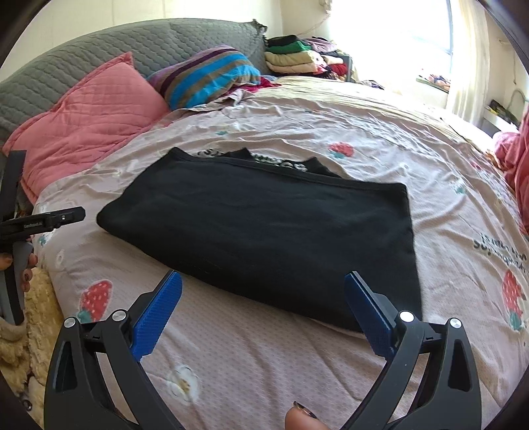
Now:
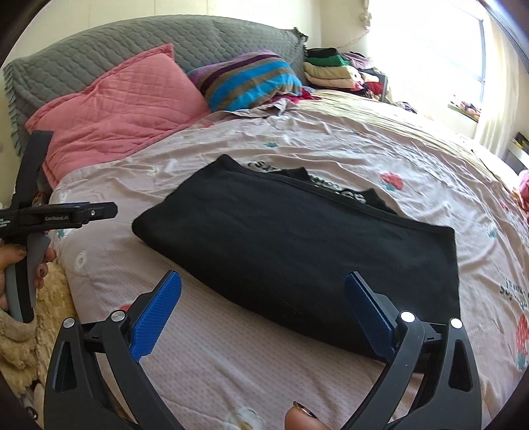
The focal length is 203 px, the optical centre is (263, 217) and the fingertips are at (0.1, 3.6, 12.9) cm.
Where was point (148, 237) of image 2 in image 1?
[110, 227]
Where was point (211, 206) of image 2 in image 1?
[159, 192]
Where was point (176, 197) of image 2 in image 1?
[131, 190]
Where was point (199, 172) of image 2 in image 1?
[151, 166]
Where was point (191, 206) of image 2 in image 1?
[143, 195]
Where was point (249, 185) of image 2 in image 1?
[193, 170]
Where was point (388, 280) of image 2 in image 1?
[324, 237]
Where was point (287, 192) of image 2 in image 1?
[227, 170]
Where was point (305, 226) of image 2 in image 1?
[240, 197]
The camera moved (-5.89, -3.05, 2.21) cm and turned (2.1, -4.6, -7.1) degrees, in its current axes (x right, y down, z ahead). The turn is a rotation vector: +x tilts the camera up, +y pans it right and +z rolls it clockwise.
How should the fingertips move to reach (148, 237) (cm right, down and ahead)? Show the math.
Match in image 1: (110, 227)
Lens distortion: too large to triangulate
Depth ≈ 22.6 cm
Right of the camera ≈ -14.4 cm
Down from the camera ≈ 2.6 cm
Offset = (right, down, depth) − fingertips = (-14.4, 2.6, 22.6) − (0.1, 3.6, 12.9) = (-14.5, -1.0, 9.7) cm
Would closing now pinch that exact spot? no
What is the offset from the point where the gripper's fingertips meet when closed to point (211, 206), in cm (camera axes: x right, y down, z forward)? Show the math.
Match in image 1: (159, 192)
Lens distortion: too large to triangulate
Depth ≈ 26.2 cm
Right of the camera = (x − centre x) × depth / focal length = (211 − 263) × 26.2 / 203 = -6.7 cm
Down from the camera = (y − centre y) × depth / focal length = (206 − 217) × 26.2 / 203 = -1.4 cm
Offset = (right, down, depth) − fingertips = (-6.7, -1.4, 26.2) − (0.1, 3.6, 12.9) = (-6.8, -5.0, 13.3) cm
Would closing now pinch that exact spot? no
